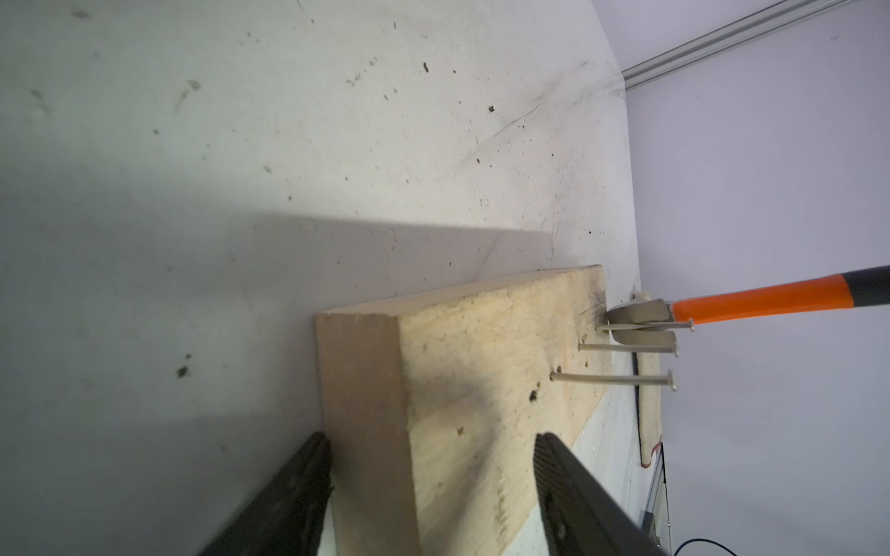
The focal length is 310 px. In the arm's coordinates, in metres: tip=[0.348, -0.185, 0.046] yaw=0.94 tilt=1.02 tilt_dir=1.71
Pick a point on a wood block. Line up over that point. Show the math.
Wood block: at (481, 366)
Spot straight below the gripper: (438, 451)
Offset right in the image ≈ 0.009 m
Offset up in the image ≈ 0.024 m
Image right, in the arm's axes = (cos(yaw), sin(yaw)) = (cos(0.94), sin(0.94)) = (0.590, 0.808)
Image up, in the arm's axes = (-sin(yaw), cos(yaw)) = (-0.808, 0.590)
Move = offset right × image right + offset up × image up = 0.009 × (0.590, 0.808) + 0.024 × (-0.808, 0.590) = (-0.014, 0.021) m
Goal = tip + move = (0.348, -0.185) + (-0.014, 0.021) = (0.334, -0.164) m
Distance to move = √((-0.014)² + 0.021²) = 0.025 m
Lined up before moving (within 0.02 m)? 0.025 ≥ 0.02, so no
